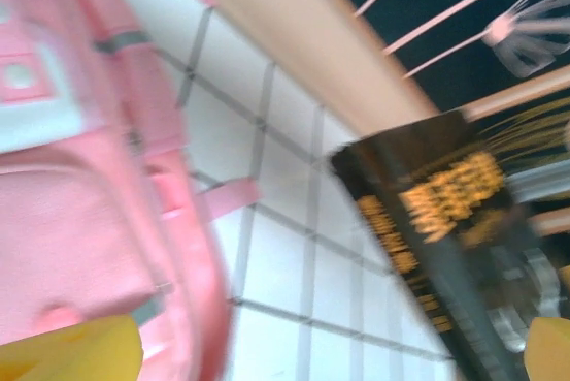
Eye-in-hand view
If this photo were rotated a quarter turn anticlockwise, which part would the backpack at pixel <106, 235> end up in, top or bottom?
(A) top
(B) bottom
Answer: (B) bottom
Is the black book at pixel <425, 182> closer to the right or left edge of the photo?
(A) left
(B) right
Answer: (B) right
